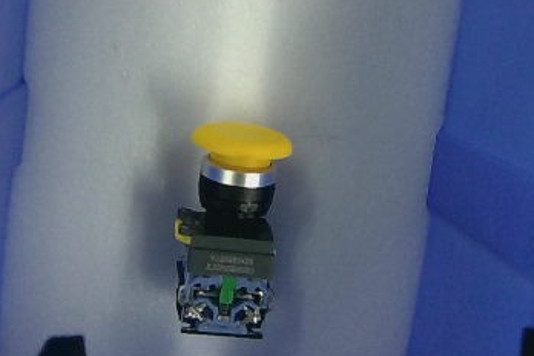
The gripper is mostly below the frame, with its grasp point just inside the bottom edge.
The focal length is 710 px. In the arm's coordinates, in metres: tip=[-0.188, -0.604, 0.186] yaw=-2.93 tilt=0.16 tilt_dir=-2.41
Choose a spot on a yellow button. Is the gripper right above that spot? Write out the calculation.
Yellow button: at (237, 221)
Where the gripper would land: (238, 236)
Error right in the image ~ 0.000 m
Error up in the image ~ 0.005 m
Image right, in the arm's axes = (cos(yaw), sin(yaw)) = (cos(-2.93), sin(-2.93)) = (-0.978, -0.210)
Image up, in the arm's axes = (-sin(yaw), cos(yaw)) = (0.210, -0.978)
Move = error right * image right + error up * image up = 0.000 * (-0.978, -0.210) + 0.005 * (0.210, -0.978) = (0.001, -0.005) m
Goal = tip + move = (-0.188, -0.604) + (0.001, -0.005) = (-0.187, -0.609) m
Distance to move = sqrt(0.001**2 + (-0.005)**2) = 0.005 m
Lined up (within 0.02 m)? 0.005 < 0.02, so yes
